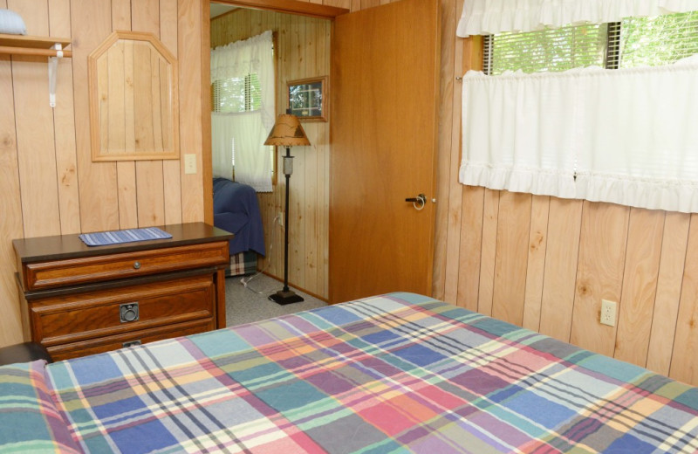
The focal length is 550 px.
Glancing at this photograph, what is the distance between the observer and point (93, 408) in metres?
1.31

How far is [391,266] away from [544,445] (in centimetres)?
237

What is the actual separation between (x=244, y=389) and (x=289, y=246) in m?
3.46

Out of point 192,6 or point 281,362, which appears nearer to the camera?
point 281,362

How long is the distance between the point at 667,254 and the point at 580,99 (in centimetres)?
82

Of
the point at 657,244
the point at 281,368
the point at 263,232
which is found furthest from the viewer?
the point at 263,232

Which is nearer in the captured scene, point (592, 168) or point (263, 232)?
point (592, 168)

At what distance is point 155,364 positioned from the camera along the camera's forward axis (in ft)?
5.10

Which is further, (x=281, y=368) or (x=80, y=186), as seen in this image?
(x=80, y=186)

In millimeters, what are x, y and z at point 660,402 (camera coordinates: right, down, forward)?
(772, 435, 1364)

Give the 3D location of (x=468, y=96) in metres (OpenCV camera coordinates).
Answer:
(0.69, -0.75, 3.18)

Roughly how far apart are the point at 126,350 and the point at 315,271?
2.90 meters

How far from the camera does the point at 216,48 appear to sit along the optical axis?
5.74 m

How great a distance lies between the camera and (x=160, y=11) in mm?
2980

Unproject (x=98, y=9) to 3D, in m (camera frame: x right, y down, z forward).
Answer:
(-1.27, -1.10, 2.79)

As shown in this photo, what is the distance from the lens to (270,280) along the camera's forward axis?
4.98m

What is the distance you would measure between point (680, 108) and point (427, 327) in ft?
4.83

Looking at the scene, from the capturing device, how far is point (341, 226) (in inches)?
155

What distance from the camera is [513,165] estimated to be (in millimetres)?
2980

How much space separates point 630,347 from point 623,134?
99 centimetres

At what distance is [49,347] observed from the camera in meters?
2.40

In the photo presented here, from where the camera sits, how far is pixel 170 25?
303 centimetres

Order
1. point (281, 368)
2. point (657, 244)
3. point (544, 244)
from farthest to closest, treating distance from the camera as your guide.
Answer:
1. point (544, 244)
2. point (657, 244)
3. point (281, 368)
